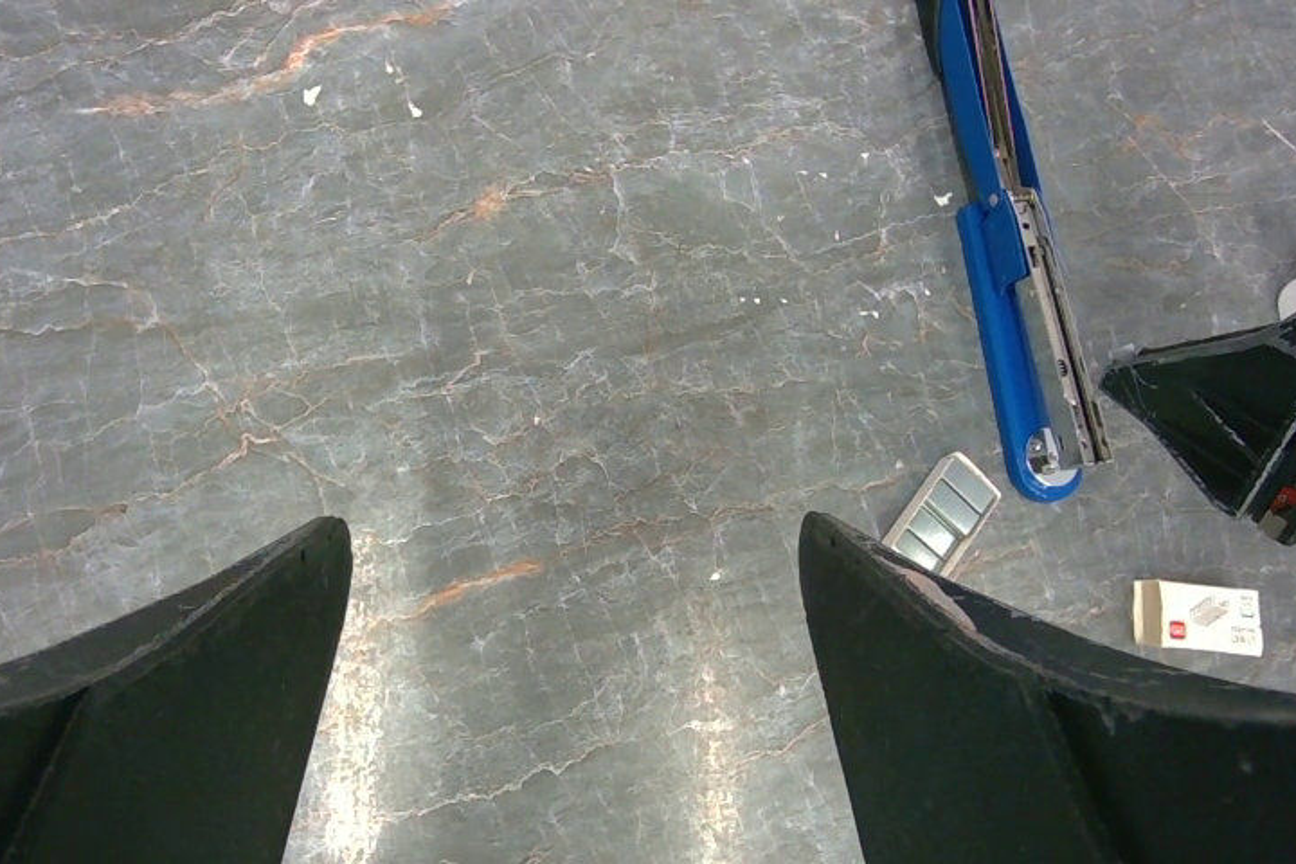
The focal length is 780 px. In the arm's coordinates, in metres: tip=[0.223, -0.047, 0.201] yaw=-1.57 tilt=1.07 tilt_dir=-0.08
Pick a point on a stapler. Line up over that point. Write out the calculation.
Stapler: at (1016, 306)
Going straight down, the gripper lands at: (516, 556)
Gap right in the picture ≈ 0.243 m
Gap up in the picture ≈ 0.118 m
Picture right, in the arm's axes = (cos(yaw), sin(yaw)) = (cos(-1.57), sin(-1.57)) = (0.001, -1.000)
Picture up, in the arm's axes = (-sin(yaw), cos(yaw)) = (1.000, 0.001)
Move = gap right × picture right + gap up × picture up = 0.243 × (0.001, -1.000) + 0.118 × (1.000, 0.001) = (0.118, -0.243) m
Target = tip + move = (0.223, -0.047) + (0.118, -0.243) = (0.341, -0.290) m
Distance to move = √(0.118² + (-0.243)²) = 0.270 m
Lined up already (within 0.02 m)? 0.270 ≥ 0.02, so no
